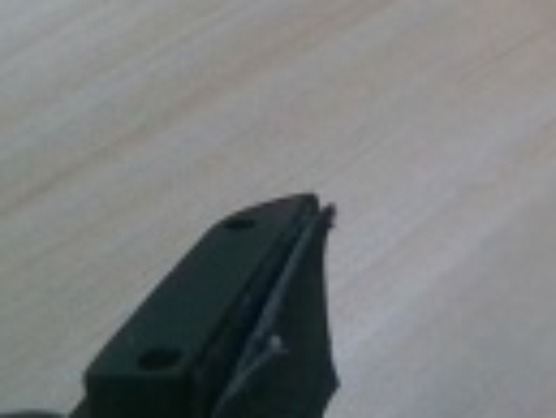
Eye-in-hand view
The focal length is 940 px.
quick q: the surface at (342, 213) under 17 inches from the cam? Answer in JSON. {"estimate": true}
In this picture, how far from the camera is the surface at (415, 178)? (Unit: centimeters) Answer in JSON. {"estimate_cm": 18}
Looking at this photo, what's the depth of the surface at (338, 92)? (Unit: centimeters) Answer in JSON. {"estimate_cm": 19}
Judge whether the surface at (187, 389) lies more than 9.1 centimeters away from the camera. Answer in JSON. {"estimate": false}
